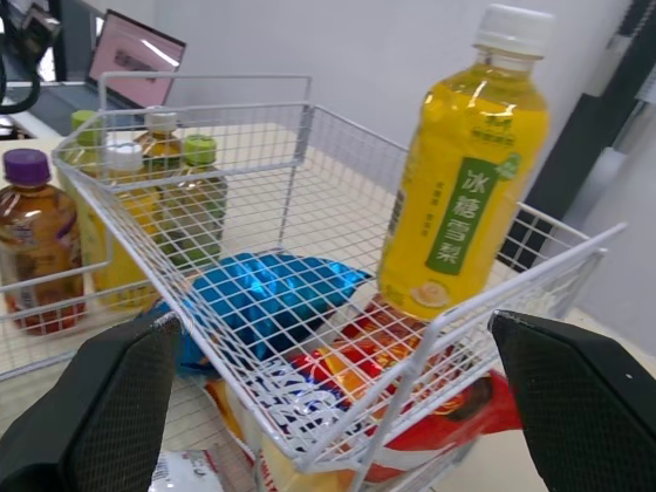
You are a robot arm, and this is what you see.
In the camera view, does sliding the green cap at (199,147) away from the purple-capped bottle at (29,213) mean moving it left or right? -> right
After img = np.fliplr(img), which side of the green cap at (199,147) is the purple-capped bottle at (29,213) on, right or left? -> right
Which of the white cap at (514,29) or the laptop would a right-to-left scan of the image pass over second? -> the laptop
Sweeping the white cap at (514,29) away from the laptop means moving it which way in the image, right or left? -> right
If objects were handed over in order from the top of the image to the bottom, which of the purple-capped bottle at (29,213) or the white cap at (514,29) would be handed over first? -> the white cap
Relative to the green cap at (199,147), does the laptop belong to the foreground or the background of the shot? -> the background
